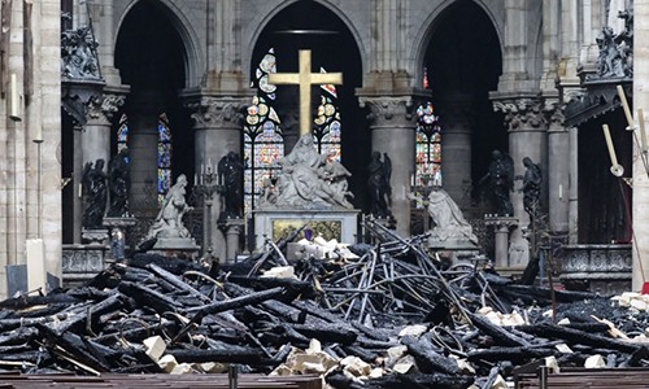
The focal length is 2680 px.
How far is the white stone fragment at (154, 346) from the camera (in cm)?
2495.3
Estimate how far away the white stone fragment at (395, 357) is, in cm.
2573.4
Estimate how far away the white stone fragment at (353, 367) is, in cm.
2525.0
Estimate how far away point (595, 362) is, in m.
25.812
